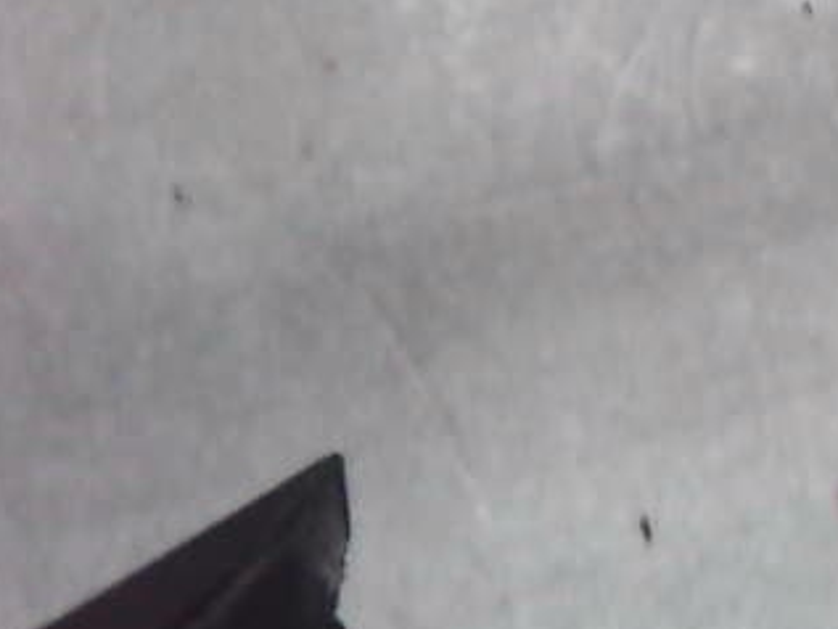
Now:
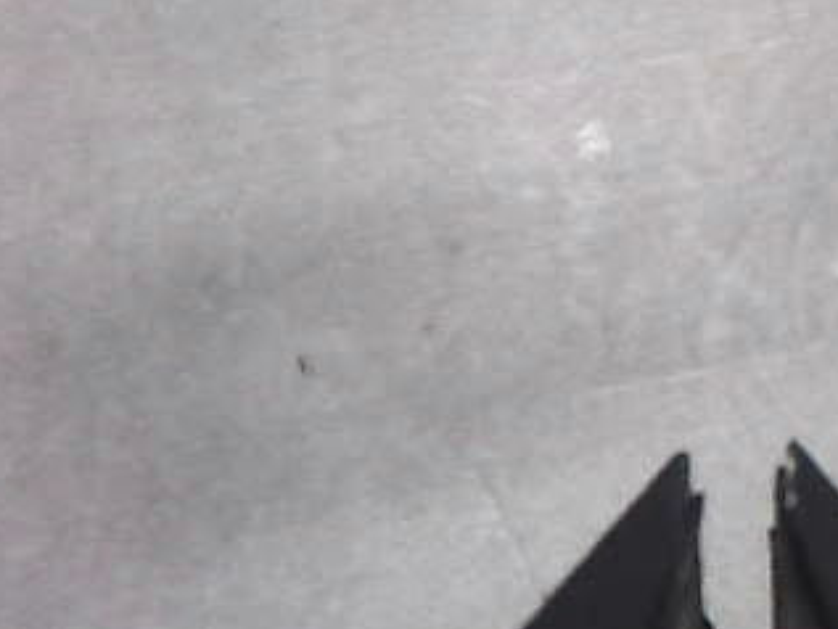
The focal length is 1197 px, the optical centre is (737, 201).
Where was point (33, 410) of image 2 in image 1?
out of view
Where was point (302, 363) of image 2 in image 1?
[177, 194]
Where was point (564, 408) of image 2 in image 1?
[456, 225]
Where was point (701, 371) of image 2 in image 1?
[599, 180]
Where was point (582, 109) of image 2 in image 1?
out of view
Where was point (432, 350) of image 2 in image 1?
[313, 173]
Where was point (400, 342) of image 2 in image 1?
[278, 166]
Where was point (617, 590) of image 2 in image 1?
on the gripper
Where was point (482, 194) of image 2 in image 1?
[355, 6]
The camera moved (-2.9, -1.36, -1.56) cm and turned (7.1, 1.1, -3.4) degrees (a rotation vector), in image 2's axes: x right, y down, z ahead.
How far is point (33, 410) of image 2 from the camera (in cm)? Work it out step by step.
In image 1: out of view, so can't triangulate
Depth by eye ~ 26.7 cm
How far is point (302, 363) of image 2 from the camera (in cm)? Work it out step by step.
In image 1: (177, 194)
Lens distortion: small
With the camera's turn undone = (177, 194) rotated by (-7.1, -1.1, 3.4) degrees = (143, 309)
Parallax in x = 143 - 302 = -159 px
Pixels from centre = 143 - 737 = -594 px
Depth = (focal length * move right - pixels from centre * move ahead) / parallax = (1197 * (-2.9) - (-594) * (-1.56)) / (-159) = (-3471.3 - 926.64) / (-159) = -4397.94 / (-159) = 27.7 cm
